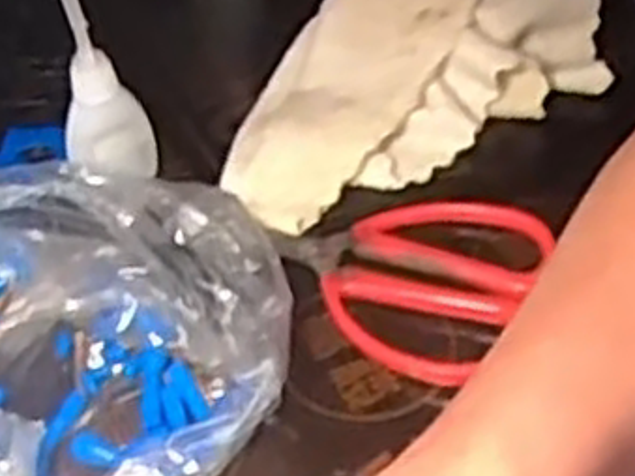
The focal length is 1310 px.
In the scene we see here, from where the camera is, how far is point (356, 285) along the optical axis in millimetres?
482

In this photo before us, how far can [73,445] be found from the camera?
0.444 metres

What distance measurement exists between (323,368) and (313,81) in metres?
0.138

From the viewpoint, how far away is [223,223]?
18.30 inches

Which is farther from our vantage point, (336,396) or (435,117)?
(435,117)

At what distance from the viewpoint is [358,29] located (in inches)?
22.06

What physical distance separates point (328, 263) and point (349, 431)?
0.243ft

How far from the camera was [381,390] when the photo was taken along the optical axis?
1.499 feet

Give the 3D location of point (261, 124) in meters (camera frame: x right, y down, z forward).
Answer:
(-0.023, -0.046, 0.531)

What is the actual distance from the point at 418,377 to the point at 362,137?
4.53 inches

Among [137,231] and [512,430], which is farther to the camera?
[137,231]

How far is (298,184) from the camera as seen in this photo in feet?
1.706

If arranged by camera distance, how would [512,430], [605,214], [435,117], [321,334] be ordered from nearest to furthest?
[512,430], [605,214], [321,334], [435,117]

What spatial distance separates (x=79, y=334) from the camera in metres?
0.476

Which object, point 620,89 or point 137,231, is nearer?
point 137,231

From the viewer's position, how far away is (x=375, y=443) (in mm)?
444

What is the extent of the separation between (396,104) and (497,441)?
0.664ft

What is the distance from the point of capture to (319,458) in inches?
17.30

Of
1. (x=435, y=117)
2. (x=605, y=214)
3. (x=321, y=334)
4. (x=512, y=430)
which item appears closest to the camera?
(x=512, y=430)

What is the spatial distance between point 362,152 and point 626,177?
0.121 metres

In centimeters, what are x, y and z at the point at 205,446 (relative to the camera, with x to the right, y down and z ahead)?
(-3.6, 6.7, 42.4)

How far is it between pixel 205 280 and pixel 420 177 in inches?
4.69

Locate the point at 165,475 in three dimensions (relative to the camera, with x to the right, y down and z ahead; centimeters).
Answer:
(-4.9, 7.6, 42.5)
